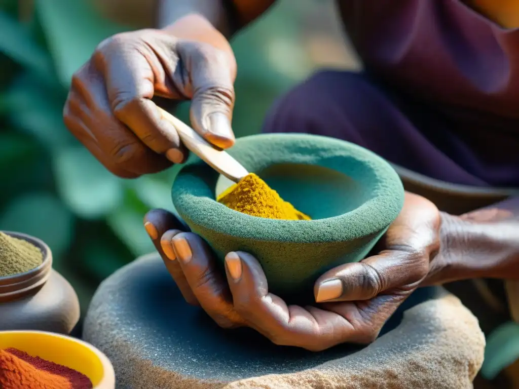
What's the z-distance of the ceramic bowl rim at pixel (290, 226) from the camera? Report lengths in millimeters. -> 553 mm, roughly.
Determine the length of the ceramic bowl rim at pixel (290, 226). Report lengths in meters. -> around 0.138 m
